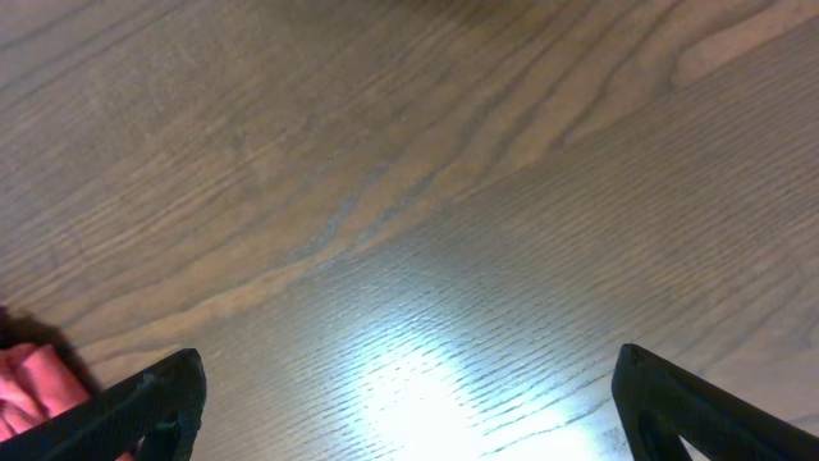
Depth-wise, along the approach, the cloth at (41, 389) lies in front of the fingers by 14.3 cm.
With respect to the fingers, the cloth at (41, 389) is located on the left.
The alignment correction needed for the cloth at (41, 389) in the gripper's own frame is 25.8 cm left and 15.3 cm down.
